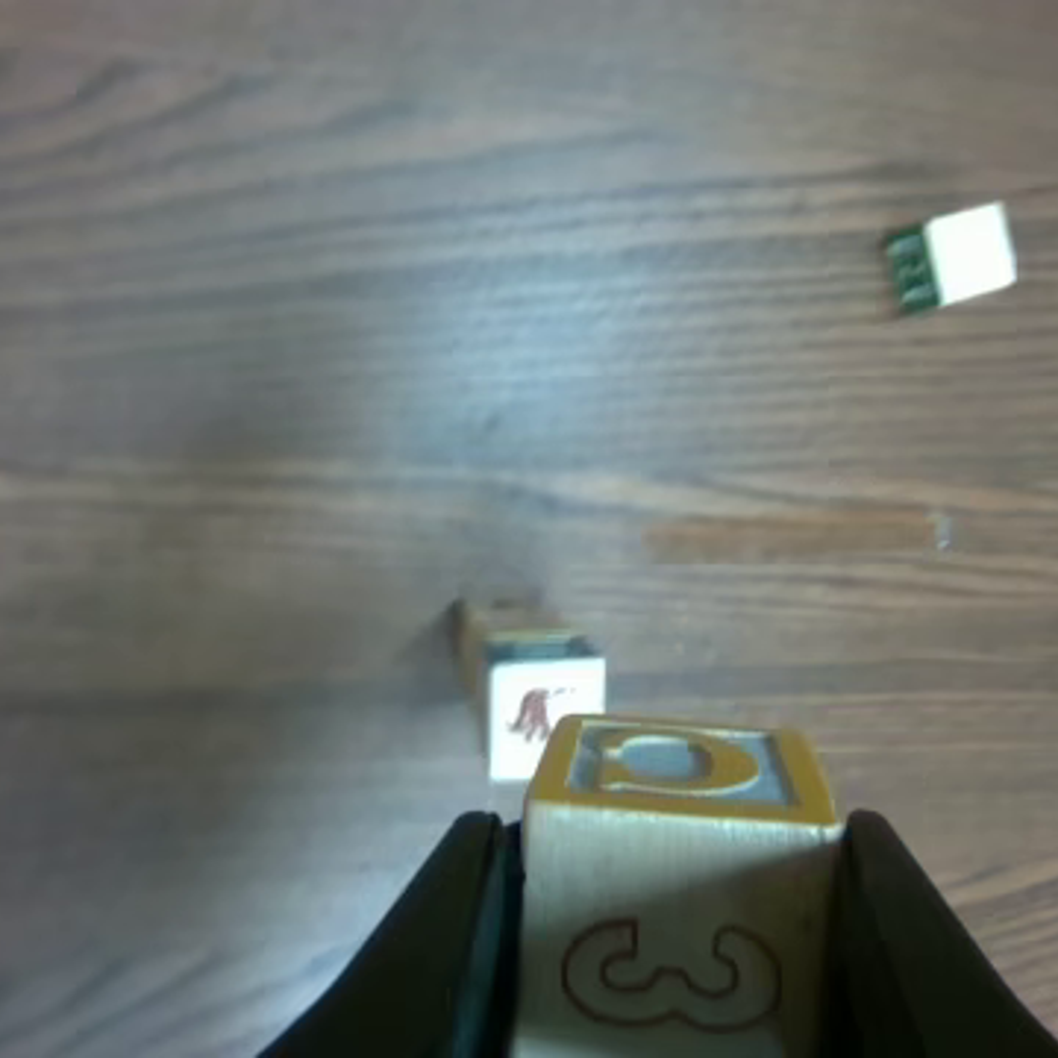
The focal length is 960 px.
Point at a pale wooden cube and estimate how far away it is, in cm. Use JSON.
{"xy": [683, 827], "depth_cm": 8.3}
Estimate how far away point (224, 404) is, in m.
0.301
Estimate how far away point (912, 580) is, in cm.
37.8
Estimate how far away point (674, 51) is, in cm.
33.1
